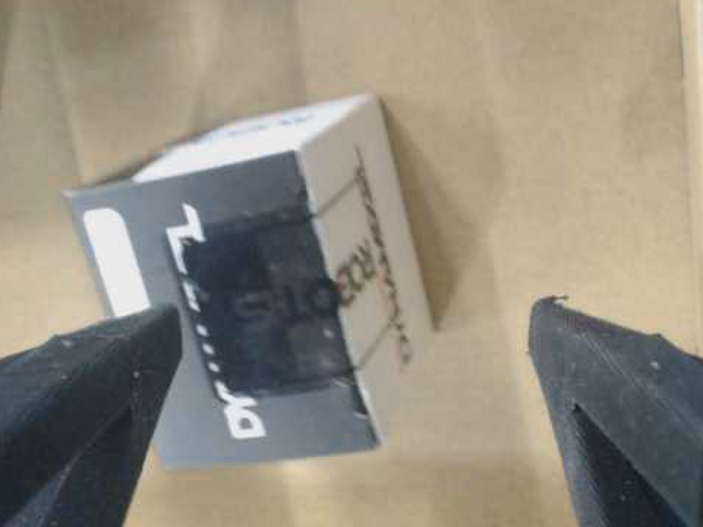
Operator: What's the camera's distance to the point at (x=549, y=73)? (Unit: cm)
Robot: Approx. 19.3 cm
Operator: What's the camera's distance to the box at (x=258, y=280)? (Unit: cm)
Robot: Approx. 16.7 cm
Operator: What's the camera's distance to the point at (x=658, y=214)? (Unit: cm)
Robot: Approx. 19.6 cm
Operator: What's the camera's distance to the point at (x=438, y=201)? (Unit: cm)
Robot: Approx. 20.8 cm
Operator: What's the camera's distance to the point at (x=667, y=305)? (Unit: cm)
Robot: Approx. 20.1 cm
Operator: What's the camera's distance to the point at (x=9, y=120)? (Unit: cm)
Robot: Approx. 23.3 cm
